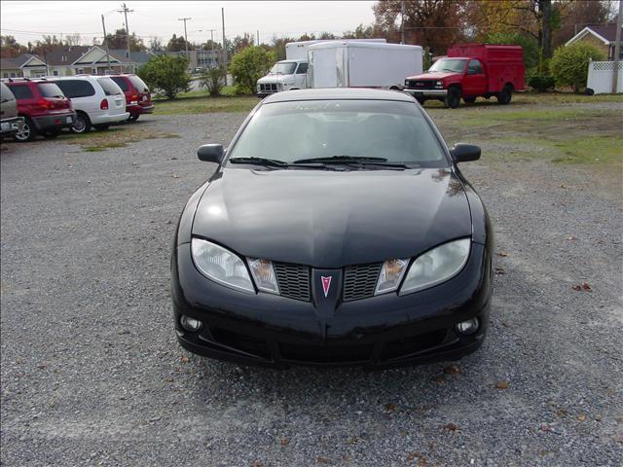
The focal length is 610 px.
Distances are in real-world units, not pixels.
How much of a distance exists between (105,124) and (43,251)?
1534 cm

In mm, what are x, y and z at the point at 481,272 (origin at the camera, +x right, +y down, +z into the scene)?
(887, 206, 3197)

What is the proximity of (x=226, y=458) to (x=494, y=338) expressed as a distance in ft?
6.33

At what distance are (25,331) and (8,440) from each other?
55.2 inches

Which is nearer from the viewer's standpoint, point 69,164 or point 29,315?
point 29,315

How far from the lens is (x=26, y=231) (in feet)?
23.9

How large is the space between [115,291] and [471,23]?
183ft

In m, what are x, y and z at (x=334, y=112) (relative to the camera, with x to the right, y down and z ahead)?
(0.18, -0.94, 4.75)

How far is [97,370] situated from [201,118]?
21.2 metres

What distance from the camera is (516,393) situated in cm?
322

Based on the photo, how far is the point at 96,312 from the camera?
15.0 feet

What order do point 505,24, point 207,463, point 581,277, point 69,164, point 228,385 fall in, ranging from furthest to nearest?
point 505,24 > point 69,164 > point 581,277 > point 228,385 > point 207,463

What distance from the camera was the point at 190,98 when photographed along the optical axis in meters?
39.4

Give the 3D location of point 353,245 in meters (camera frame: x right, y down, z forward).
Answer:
(0.21, 0.06, 3.09)

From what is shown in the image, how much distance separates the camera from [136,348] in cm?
393

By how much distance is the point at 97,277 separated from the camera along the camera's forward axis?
17.7ft

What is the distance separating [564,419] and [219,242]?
6.34ft

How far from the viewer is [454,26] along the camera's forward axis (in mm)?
54312

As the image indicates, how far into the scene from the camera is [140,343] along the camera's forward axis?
399 cm

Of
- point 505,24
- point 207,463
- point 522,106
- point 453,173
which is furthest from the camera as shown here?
point 505,24

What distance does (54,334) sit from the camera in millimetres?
4238

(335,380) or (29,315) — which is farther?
(29,315)

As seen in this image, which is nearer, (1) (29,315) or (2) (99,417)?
(2) (99,417)
